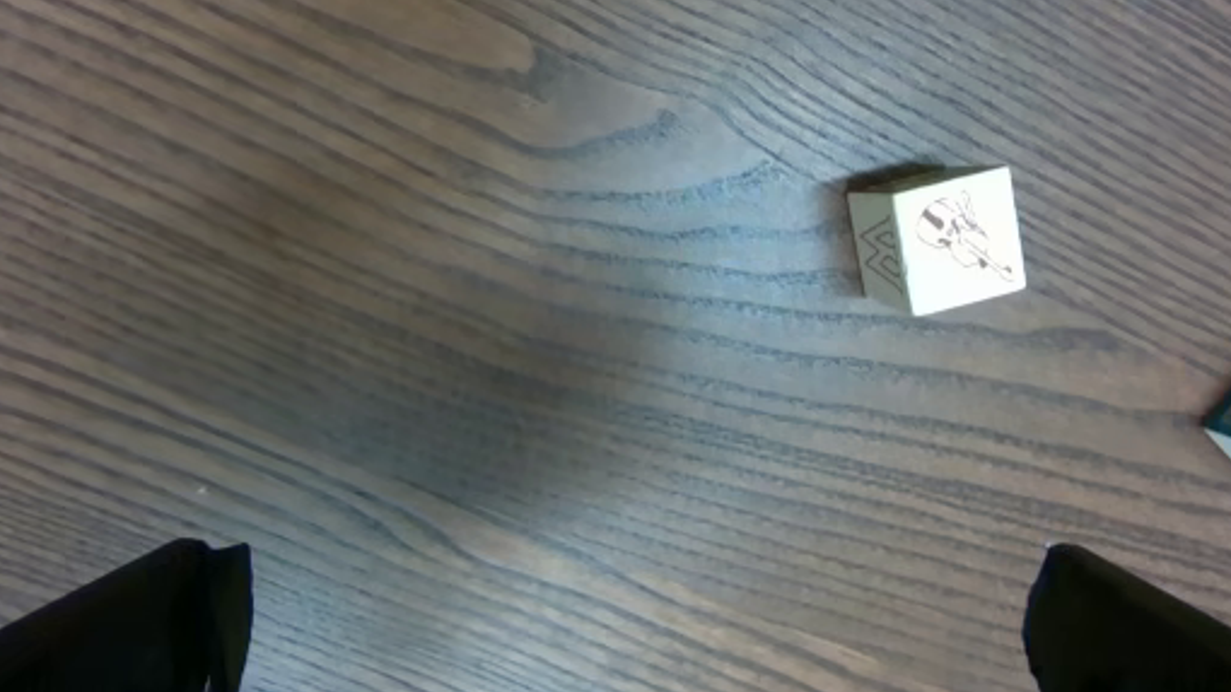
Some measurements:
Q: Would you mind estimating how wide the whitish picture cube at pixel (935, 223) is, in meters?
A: 0.039 m
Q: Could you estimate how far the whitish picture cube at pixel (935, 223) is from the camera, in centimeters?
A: 18.8 cm
